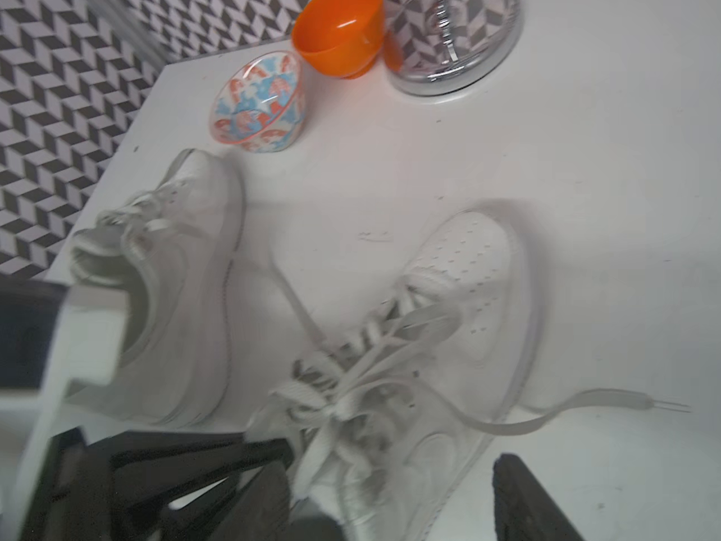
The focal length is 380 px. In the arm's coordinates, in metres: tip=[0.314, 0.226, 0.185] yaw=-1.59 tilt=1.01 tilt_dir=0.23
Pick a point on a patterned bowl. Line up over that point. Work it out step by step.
Patterned bowl: pixel (259, 107)
Going straight down, the gripper lands at: (456, 478)
Gap right in the picture ≈ -0.193 m
Gap up in the picture ≈ 0.365 m
Picture right, in the arm's axes = (cos(yaw), sin(yaw)) = (cos(-1.59), sin(-1.59)) = (-0.019, -1.000)
Picture up, in the arm's axes = (-sin(yaw), cos(yaw)) = (1.000, -0.019)
Move = gap right × picture right + gap up × picture up = -0.193 × (-0.019, -1.000) + 0.365 × (1.000, -0.019) = (0.369, 0.186) m
Goal = tip + move = (0.314, 0.226) + (0.369, 0.186) = (0.683, 0.412) m
Length of the move = √(0.369² + 0.186²) = 0.413 m
Lined up to begin with (within 0.02 m)? 0.413 ≥ 0.02, so no
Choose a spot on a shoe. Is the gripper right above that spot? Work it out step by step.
Shoe: pixel (158, 248)
Going straight down, the gripper lands at: (456, 478)
Gap right in the picture ≈ -0.212 m
Gap up in the picture ≈ 0.151 m
Picture right, in the arm's axes = (cos(yaw), sin(yaw)) = (cos(-1.59), sin(-1.59)) = (-0.019, -1.000)
Picture up, in the arm's axes = (-sin(yaw), cos(yaw)) = (1.000, -0.019)
Move = gap right × picture right + gap up × picture up = -0.212 × (-0.019, -1.000) + 0.151 × (1.000, -0.019) = (0.155, 0.209) m
Goal = tip + move = (0.314, 0.226) + (0.155, 0.209) = (0.469, 0.435) m
Length of the move = √(0.155² + 0.209²) = 0.260 m
Lined up (within 0.02 m)? 0.260 ≥ 0.02, so no
